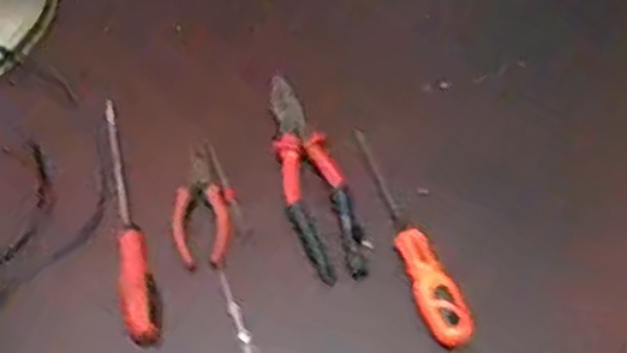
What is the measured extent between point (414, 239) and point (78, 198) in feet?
0.976

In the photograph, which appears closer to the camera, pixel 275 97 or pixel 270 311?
pixel 270 311

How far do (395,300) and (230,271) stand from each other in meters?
0.144

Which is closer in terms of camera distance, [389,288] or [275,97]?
[389,288]

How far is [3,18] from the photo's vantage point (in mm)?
851

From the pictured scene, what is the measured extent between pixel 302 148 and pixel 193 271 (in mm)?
151

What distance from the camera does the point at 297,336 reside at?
0.716 metres

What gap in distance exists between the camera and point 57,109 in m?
0.791

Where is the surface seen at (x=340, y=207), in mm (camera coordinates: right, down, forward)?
(24, 27, 768)

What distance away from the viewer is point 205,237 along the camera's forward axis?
0.756m

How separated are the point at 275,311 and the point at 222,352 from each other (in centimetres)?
5.6

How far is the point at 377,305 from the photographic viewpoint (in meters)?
0.733

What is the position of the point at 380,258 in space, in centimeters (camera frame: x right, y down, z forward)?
(5.8, 7.2, 74.9)

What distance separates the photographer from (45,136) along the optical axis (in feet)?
2.543

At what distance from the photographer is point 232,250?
0.754 m

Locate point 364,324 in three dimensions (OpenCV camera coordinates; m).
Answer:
(0.043, 0.125, 0.726)

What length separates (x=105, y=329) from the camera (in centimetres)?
71.8

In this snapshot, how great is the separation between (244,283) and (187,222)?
0.076 meters

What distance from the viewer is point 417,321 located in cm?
72.3

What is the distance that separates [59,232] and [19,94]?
0.506ft
